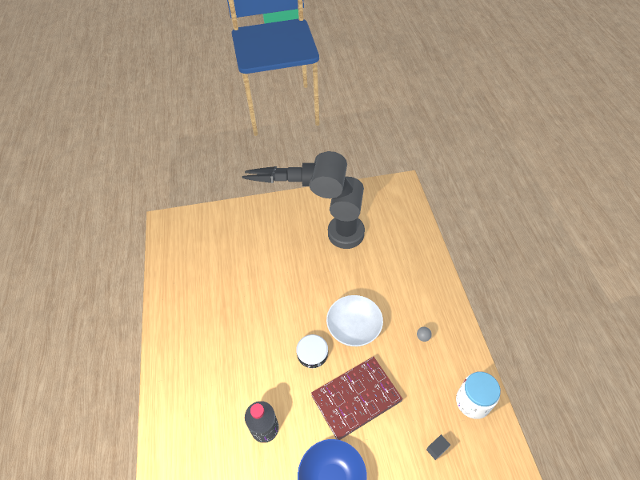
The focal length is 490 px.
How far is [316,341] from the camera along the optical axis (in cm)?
130.8

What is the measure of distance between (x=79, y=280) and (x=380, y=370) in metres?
1.720

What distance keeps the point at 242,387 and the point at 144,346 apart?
30.9 centimetres

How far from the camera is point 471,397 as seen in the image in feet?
3.735

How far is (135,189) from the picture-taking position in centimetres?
270.2

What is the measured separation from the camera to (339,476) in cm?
113.9

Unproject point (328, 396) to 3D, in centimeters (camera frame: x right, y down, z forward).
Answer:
(2.1, 39.6, 123.3)

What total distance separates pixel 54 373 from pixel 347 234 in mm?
1481

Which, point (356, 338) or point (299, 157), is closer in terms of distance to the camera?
point (356, 338)

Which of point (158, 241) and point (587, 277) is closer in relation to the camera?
point (158, 241)

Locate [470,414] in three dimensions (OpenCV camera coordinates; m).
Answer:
(0.368, 0.424, 1.188)

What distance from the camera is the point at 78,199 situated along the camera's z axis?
2.669 metres

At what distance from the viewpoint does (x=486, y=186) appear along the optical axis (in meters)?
2.634

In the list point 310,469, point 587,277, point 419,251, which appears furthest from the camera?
point 587,277

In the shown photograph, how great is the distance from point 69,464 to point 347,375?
130.2cm

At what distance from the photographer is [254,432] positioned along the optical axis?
3.674ft

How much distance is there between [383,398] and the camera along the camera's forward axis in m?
1.227

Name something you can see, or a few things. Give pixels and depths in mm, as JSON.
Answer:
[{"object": "ball", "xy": [424, 334], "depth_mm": 1307}, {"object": "block", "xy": [438, 447], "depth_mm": 1141}, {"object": "can", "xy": [312, 351], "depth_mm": 1291}, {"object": "bottle", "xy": [262, 422], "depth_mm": 1104}]
